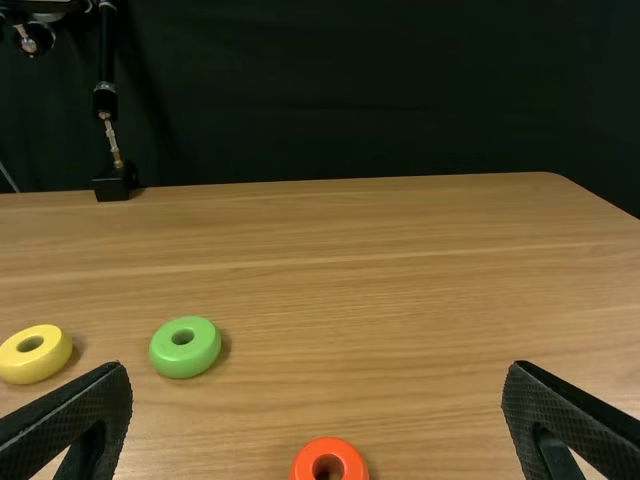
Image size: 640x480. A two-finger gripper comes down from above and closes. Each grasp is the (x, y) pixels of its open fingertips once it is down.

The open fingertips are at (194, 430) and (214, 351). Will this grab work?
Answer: No

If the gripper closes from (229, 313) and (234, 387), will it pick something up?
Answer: No

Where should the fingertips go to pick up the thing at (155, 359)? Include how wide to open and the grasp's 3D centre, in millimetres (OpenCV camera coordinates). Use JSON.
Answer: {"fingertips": [[138, 368], [233, 338]], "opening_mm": 73, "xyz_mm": [-98, 87, 302]}

